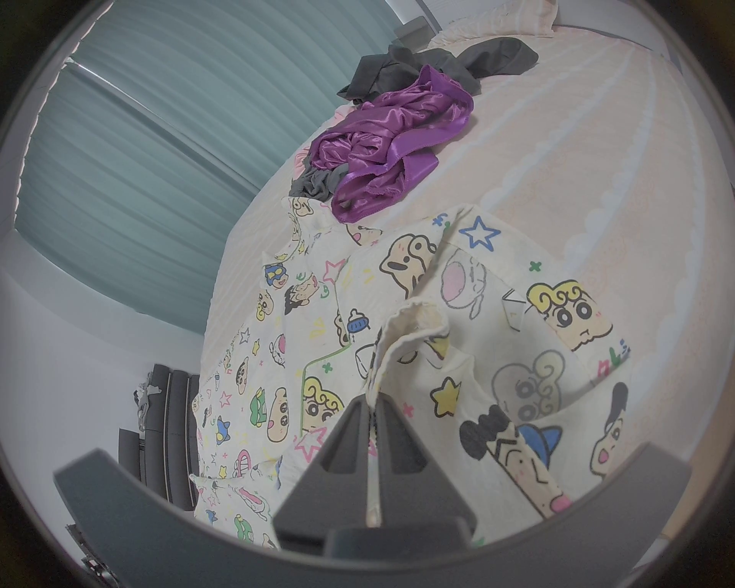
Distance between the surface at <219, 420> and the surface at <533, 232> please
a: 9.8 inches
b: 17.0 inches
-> b
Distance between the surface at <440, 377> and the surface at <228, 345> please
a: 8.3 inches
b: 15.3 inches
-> b
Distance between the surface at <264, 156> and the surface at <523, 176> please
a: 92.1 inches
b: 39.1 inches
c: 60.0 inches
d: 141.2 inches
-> c
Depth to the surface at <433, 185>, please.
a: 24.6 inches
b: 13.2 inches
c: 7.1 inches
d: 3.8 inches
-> c
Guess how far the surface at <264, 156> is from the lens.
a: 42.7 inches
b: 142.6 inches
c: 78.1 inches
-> a
